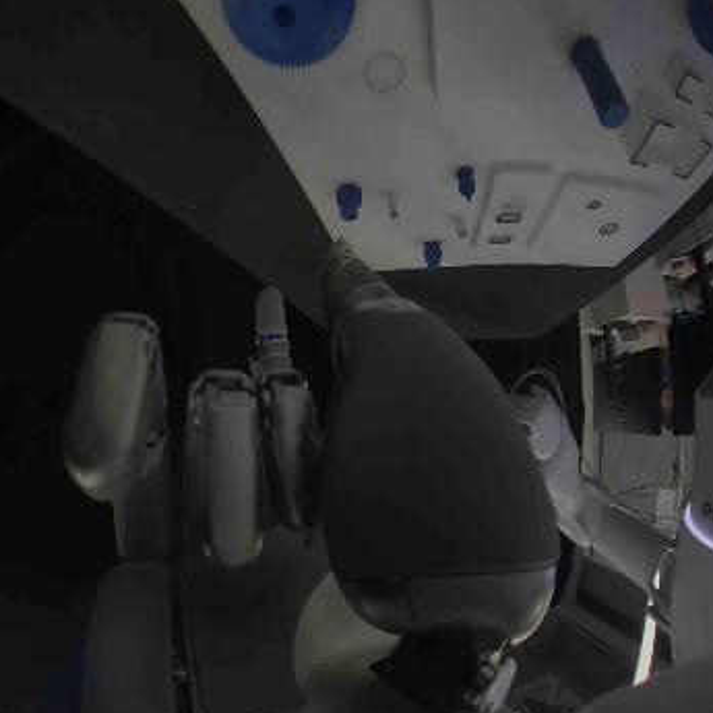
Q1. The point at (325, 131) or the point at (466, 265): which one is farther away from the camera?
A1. point at (466, 265)

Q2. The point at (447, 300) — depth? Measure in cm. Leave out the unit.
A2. 49.3

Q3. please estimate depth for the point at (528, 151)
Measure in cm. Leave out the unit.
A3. 17.0

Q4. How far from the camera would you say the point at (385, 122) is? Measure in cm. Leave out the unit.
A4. 16.3

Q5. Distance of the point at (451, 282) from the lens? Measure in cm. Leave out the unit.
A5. 41.7

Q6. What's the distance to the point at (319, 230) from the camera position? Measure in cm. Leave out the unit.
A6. 29.5

